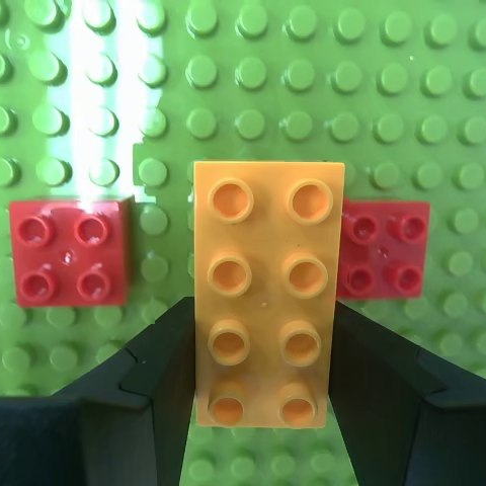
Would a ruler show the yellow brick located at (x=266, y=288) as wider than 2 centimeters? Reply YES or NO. YES.
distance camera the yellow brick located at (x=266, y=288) 8.9 centimeters.
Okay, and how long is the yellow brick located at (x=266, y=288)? 6.3 centimeters.
